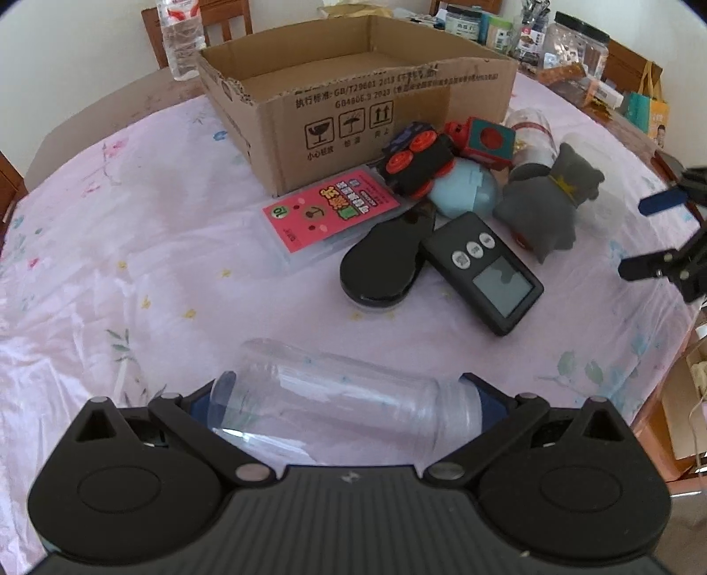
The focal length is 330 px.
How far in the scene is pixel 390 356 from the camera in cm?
15.9

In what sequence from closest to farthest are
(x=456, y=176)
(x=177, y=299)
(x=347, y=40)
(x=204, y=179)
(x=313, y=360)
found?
(x=313, y=360), (x=177, y=299), (x=456, y=176), (x=204, y=179), (x=347, y=40)

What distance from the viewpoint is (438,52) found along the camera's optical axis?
0.291m

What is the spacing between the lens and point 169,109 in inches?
12.15

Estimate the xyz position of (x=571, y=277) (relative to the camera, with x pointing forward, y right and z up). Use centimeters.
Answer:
(18.4, 14.8, 1.4)

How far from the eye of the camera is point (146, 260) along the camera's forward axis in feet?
0.615

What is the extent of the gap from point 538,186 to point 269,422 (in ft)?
0.668

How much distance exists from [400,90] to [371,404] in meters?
0.196

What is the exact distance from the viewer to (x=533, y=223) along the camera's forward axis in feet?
0.590

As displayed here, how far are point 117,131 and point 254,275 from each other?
1.155ft

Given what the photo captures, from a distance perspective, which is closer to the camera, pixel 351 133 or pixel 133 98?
pixel 351 133

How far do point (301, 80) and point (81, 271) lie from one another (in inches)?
11.77

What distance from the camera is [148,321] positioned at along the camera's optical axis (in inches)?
6.49

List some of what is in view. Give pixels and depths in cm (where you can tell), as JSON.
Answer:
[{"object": "grey toy animal", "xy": [550, 199], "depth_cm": 17.1}, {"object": "black timer", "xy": [484, 272], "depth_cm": 16.9}, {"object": "clear plastic jar", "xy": [340, 405]}, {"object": "black oval case", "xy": [382, 263], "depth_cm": 17.5}, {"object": "flowered tablecloth", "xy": [133, 274], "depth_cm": 18.1}, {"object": "toy car", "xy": [418, 162], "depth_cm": 18.7}]

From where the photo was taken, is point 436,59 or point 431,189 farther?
point 436,59

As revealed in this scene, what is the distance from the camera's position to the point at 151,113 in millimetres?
328

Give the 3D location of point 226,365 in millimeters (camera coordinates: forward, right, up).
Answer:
(154, -62, -34)

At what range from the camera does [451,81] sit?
0.666ft
